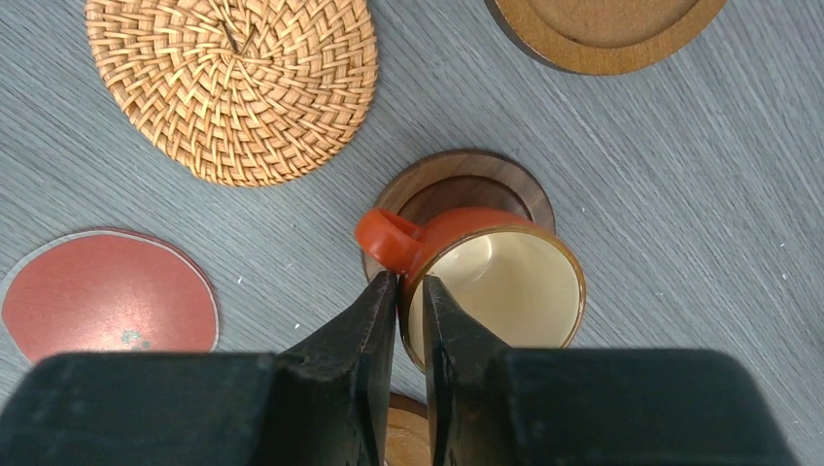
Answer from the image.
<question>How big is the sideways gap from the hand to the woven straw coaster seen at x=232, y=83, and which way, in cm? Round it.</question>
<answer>Close to 6 cm to the left.</answer>
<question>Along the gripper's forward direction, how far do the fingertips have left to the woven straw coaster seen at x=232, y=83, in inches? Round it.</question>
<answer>2 in forward.</answer>
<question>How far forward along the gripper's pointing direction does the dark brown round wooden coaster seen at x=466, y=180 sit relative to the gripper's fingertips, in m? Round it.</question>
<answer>0.05 m from the fingertips.</answer>
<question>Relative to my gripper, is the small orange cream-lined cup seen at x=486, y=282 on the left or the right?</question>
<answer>From what I can see, right.</answer>
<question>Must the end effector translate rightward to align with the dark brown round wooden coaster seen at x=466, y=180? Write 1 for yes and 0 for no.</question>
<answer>1</answer>
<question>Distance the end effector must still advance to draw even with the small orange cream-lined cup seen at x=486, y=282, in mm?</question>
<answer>Around 11 mm to go.</answer>
